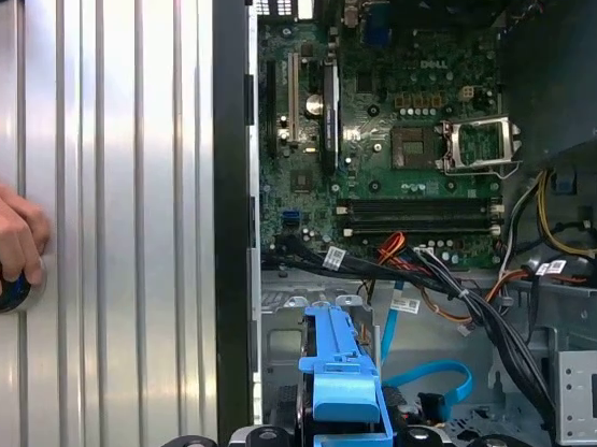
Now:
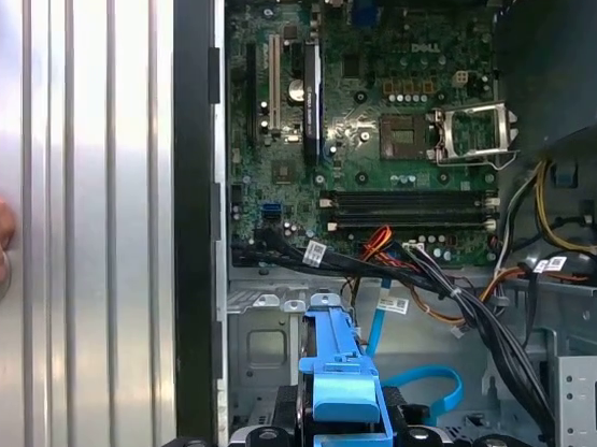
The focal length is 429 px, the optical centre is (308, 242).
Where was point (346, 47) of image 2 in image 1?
[360, 64]
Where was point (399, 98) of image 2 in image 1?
[410, 111]
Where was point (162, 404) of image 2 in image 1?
[188, 400]
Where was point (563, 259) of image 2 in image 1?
[563, 262]
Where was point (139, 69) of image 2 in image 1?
[165, 84]
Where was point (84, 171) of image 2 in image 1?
[114, 180]
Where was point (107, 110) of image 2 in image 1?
[135, 123]
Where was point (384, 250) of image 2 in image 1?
[398, 255]
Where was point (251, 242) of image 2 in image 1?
[272, 247]
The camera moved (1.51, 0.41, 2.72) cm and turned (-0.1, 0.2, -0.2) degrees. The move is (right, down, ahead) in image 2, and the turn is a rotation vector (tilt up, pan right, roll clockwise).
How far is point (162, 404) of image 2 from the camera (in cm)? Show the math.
Same point in image 1: (188, 400)
Lens distortion: small
With the camera's turn undone = (188, 400) rotated by (0.1, -0.2, 0.2) degrees = (186, 399)
Disparity in x = 186 - 162 = 24 px
Pixels from centre = 186 - 308 = -122 px
Depth = (focal length * move right - pixels from centre * move ahead) / disparity = (429 * 1.51 - (-122) * 2.72) / 24 = (647.79 - (-331.84)) / 24 = 979.63 / 24 = 40.8 cm
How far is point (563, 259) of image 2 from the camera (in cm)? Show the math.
Same point in image 1: (563, 262)
Lens distortion: small
With the camera's turn undone = (563, 262) rotated by (0.1, -0.2, 0.2) degrees = (561, 262)
Disparity in y = 262 - 259 = 3 px, too small to triangulate
Depth by eye: about 30.7 cm
